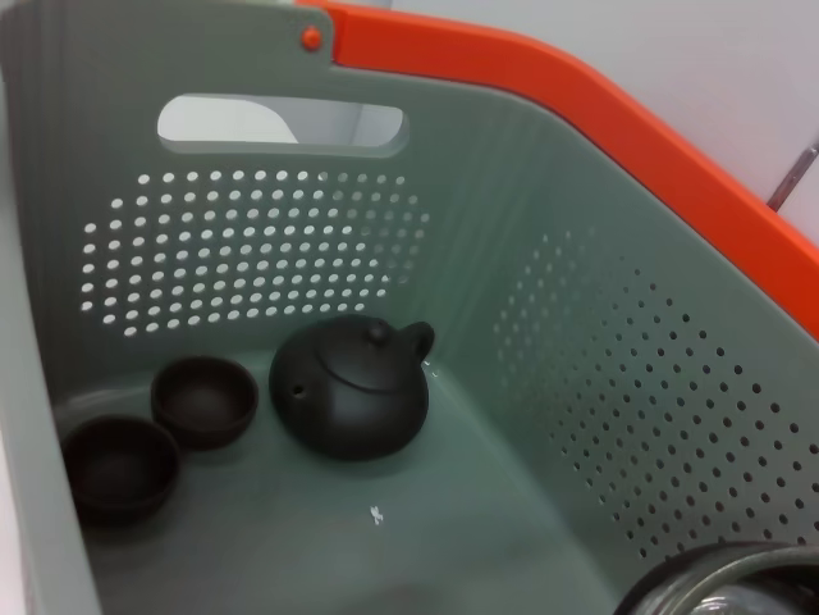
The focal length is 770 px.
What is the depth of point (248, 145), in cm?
32.8
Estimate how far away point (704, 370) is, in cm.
31.8
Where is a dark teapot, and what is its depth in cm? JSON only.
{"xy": [352, 391], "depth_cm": 35.8}
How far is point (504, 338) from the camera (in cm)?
41.2
